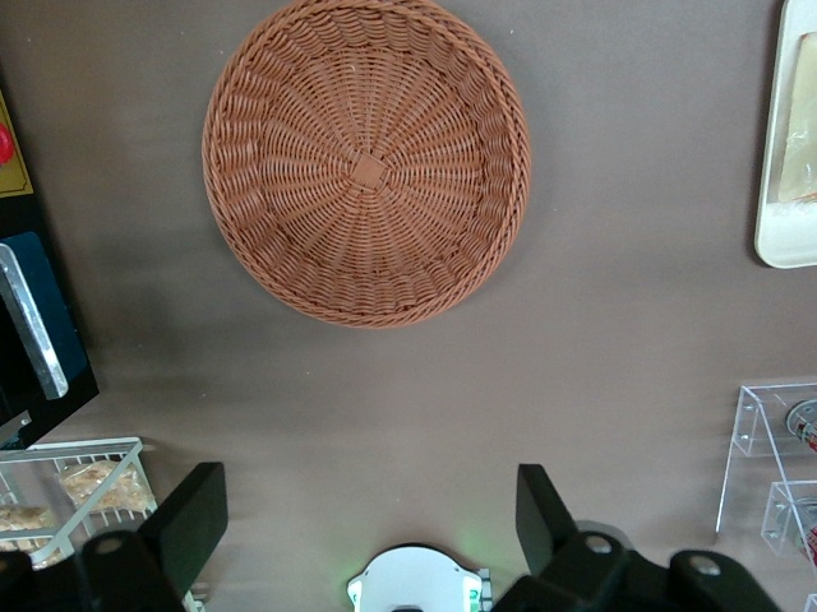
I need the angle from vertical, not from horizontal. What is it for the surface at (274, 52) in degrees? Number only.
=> 31
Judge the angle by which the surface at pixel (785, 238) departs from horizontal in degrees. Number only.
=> 2
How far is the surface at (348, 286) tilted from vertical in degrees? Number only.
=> 35
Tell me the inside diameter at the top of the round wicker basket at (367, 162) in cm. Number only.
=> 27
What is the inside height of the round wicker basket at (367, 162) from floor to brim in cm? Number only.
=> 5
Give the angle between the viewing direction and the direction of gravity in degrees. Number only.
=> 22
